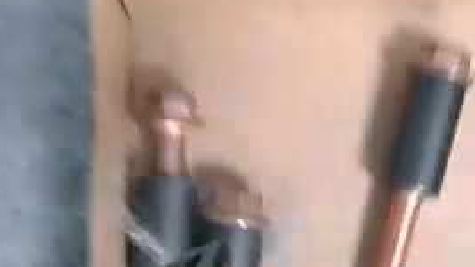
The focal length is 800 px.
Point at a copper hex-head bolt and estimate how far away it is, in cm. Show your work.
Location: (442, 73)
Endpoints: (390, 163), (442, 178)
Apparent size = √((442 − 390)² + (178 − 163)²) = 54 px
True size ≈ 1.6 cm
Depth = focal length × true size / apparent size = 800 × 1.6 / 54 = 23.7 cm
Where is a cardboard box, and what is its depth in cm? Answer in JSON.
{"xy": [287, 25], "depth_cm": 25.8}
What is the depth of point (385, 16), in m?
0.26
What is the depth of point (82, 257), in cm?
24.5
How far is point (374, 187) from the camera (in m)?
0.25
